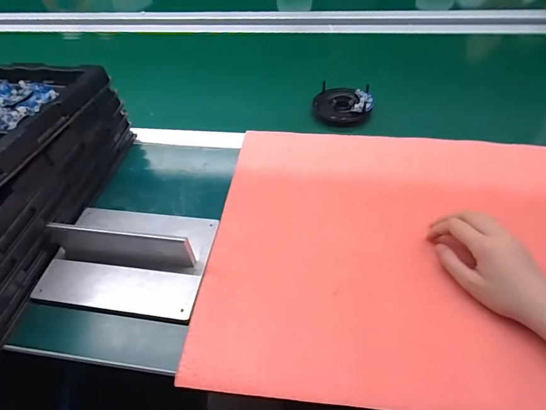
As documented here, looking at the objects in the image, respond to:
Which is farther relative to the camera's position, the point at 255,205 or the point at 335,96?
the point at 335,96

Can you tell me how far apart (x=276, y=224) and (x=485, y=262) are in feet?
0.791

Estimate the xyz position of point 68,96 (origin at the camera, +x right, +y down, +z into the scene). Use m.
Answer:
(-0.272, -0.143, 0.465)

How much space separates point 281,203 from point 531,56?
1199mm

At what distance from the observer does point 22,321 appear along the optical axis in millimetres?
416

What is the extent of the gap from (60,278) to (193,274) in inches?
6.50

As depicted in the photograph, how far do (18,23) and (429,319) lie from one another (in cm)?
132.1

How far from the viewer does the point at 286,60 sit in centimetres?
168.0

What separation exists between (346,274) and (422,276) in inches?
3.35

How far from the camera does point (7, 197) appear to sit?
0.390m

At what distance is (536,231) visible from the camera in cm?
44.1

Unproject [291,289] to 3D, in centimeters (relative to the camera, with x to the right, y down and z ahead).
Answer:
(2.1, 9.7, 40.7)

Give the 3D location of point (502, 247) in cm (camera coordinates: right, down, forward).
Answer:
(23.6, 4.4, 36.7)

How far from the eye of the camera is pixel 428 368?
0.346 meters

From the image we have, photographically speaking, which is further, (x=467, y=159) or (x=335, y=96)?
(x=335, y=96)

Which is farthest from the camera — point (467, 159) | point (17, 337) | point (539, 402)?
point (467, 159)

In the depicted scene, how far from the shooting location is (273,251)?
0.444 m

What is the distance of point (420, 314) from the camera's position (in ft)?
1.237

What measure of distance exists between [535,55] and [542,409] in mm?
1249

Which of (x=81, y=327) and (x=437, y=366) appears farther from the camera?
(x=81, y=327)

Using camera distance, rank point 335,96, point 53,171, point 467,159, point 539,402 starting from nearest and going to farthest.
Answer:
point 539,402 → point 53,171 → point 467,159 → point 335,96

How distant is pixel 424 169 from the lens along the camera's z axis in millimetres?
550

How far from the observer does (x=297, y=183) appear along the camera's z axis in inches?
20.78
